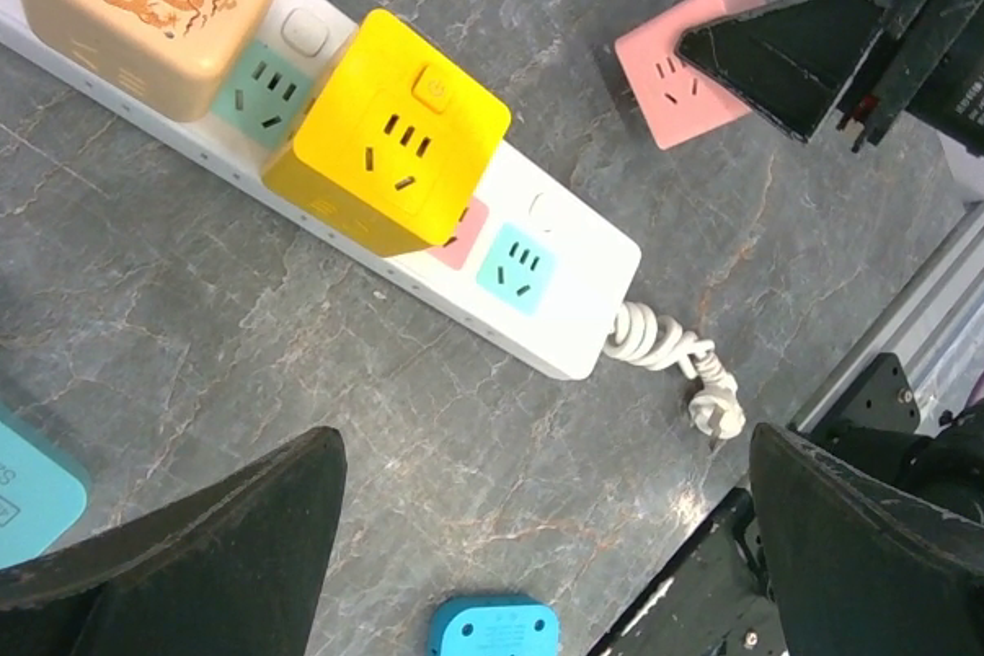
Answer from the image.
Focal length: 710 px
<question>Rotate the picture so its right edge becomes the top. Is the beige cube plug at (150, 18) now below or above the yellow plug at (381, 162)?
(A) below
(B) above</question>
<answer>A</answer>
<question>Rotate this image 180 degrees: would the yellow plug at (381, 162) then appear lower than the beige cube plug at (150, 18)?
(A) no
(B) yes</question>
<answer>A</answer>
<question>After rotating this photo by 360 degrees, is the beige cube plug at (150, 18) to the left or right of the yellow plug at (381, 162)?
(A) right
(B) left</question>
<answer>B</answer>
